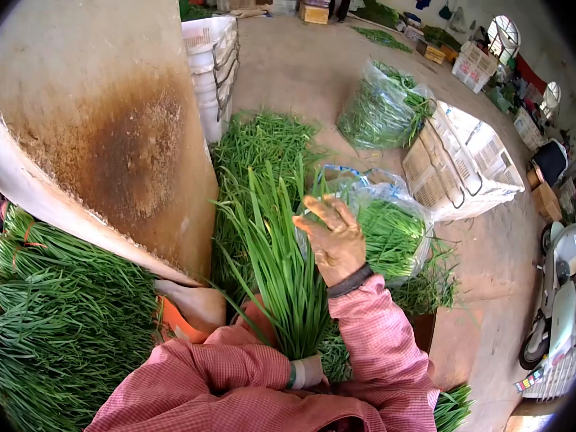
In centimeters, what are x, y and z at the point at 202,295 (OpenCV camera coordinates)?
(-29.4, 27.4, 68.5)

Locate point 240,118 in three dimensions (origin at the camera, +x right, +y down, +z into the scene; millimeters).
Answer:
(-264, -552, 1145)

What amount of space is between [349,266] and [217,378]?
262mm

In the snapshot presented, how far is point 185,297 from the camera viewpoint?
0.677 m

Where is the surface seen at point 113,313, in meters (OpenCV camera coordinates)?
(-0.548, 0.308, 0.482)

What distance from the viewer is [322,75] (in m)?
1.442

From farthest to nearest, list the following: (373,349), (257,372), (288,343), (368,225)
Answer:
(368,225), (288,343), (257,372), (373,349)

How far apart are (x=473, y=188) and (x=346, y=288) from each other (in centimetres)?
80.2

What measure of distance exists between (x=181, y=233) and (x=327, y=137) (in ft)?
3.076

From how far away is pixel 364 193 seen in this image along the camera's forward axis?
32.22 inches

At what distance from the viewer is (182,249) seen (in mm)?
503

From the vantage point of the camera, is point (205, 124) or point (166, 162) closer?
point (166, 162)

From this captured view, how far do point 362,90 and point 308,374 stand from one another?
1.167m

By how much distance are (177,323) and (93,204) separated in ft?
1.952

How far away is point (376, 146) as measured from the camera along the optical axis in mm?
1127

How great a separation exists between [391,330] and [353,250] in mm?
130

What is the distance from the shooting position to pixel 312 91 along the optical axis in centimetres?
135.3

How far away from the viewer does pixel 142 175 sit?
11.86 inches

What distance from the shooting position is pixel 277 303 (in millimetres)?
366

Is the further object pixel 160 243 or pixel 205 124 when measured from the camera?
pixel 205 124

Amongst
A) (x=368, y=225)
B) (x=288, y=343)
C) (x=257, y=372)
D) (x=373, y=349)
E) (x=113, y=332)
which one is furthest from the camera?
(x=368, y=225)

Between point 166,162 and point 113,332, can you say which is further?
point 113,332

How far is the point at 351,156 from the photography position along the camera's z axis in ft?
3.662
